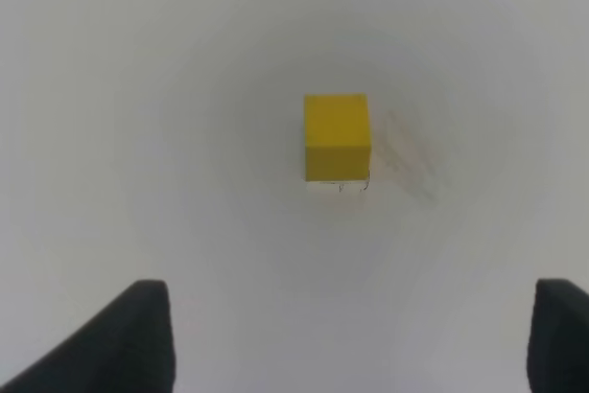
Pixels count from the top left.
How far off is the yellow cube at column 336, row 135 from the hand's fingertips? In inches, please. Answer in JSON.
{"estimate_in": 9.7}

